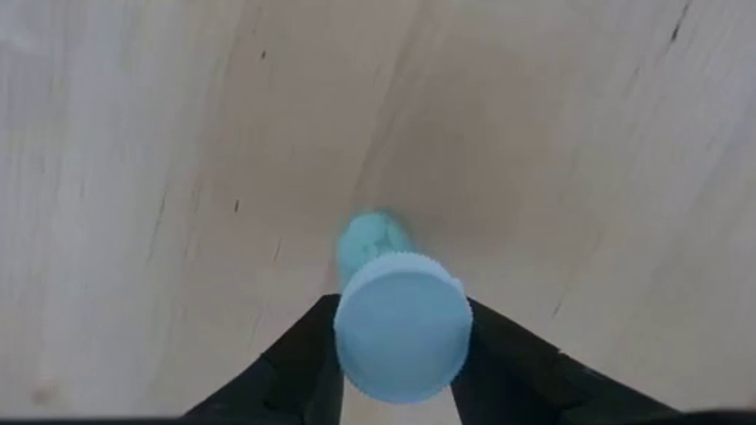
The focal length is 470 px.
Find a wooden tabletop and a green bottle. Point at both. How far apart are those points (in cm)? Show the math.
Wooden tabletop: pixel (104, 171), depth ~ 15.0 cm
Green bottle: pixel (396, 323), depth ~ 8.8 cm
Gap across the image ~ 9.5 cm
Depth gap = 15.0 - 8.8 = 6.2 cm
Straight-line distance = sqrt(gap across the image**2 + depth gap**2) = sqrt(9.5**2 + 6.2**2) = 11.3 cm
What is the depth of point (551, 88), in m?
0.127
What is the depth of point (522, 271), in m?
0.141
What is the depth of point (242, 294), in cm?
15.6
